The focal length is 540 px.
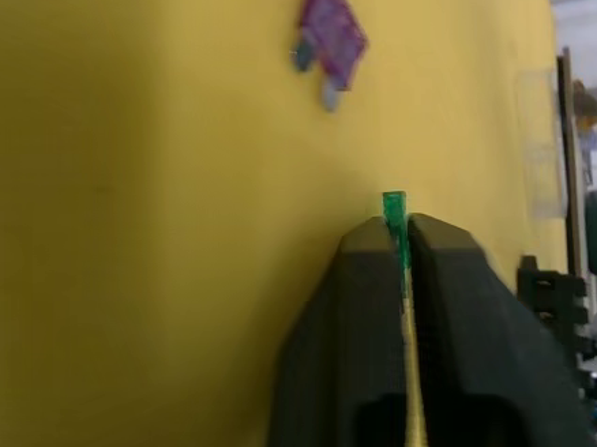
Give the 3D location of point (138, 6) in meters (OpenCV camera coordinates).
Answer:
(-0.020, -0.027, 0.067)

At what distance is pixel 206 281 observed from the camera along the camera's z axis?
0.239 feet

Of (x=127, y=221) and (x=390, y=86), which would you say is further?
(x=390, y=86)

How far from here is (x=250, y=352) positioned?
78 mm

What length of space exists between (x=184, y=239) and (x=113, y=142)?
0.59 inches

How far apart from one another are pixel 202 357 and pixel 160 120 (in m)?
0.031

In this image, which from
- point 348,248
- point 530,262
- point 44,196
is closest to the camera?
point 44,196

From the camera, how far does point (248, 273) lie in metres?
0.079

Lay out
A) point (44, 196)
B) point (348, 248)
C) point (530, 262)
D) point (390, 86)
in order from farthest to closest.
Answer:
point (530, 262) > point (390, 86) > point (348, 248) > point (44, 196)

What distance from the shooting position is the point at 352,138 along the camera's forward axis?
0.367ft

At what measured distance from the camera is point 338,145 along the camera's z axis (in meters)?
0.106

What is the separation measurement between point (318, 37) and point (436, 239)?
0.044 metres

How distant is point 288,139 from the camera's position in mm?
91

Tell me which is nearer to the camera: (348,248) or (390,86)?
(348,248)

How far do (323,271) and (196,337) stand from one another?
0.030 metres

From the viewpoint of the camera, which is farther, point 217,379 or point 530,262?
point 530,262

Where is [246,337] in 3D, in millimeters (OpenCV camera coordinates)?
(-7, 16, 78)

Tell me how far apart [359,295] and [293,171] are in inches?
1.20

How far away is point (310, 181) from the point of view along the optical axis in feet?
0.316

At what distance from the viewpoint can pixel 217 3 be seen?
0.078m

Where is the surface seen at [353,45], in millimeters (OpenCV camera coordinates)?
(12, -37, 109)

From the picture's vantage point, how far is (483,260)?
0.074 m
